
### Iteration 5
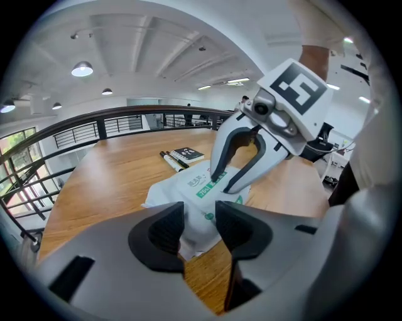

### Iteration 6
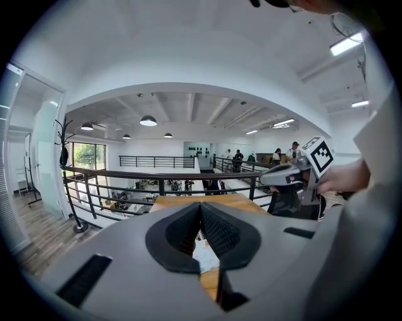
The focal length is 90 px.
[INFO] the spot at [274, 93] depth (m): 1.244
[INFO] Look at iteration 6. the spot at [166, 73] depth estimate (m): 0.971
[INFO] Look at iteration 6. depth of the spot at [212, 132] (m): 7.256
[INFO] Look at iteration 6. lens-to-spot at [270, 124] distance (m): 4.868
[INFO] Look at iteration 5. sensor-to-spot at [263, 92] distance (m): 0.094
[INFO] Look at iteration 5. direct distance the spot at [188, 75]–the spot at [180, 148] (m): 6.811
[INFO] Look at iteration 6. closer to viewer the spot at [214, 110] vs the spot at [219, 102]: spot at [219, 102]
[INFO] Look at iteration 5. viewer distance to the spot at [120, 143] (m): 0.453
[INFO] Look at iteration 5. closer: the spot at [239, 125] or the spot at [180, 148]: spot at [239, 125]
